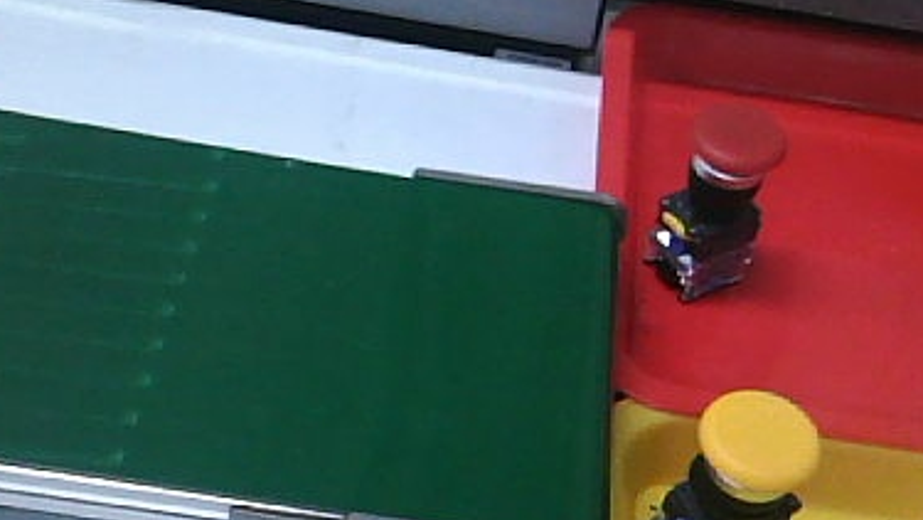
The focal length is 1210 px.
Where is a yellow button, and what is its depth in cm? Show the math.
Location: (759, 439)
Edges: (700, 444), (818, 444)
Size in the image = 818 − 700 = 118 px
Actual size ≈ 3.6 cm
Depth = focal length × actual size / size in the image = 1210 × 3.6 / 118 = 36.9 cm
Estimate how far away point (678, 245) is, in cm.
49.4
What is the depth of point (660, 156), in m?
0.572
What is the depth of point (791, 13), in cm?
58.0
